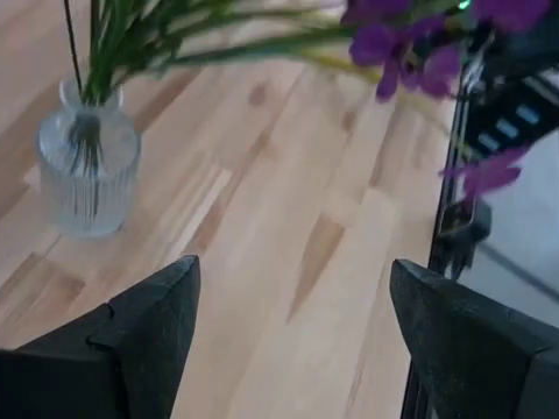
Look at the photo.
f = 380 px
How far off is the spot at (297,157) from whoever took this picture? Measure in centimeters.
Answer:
40.1 centimeters
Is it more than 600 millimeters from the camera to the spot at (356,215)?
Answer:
no
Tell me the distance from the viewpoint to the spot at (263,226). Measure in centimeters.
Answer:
34.6 centimeters
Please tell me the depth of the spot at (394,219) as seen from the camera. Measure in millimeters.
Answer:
420 millimeters
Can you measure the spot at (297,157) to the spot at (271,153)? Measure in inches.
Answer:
1.2 inches
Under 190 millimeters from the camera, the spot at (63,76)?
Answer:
no
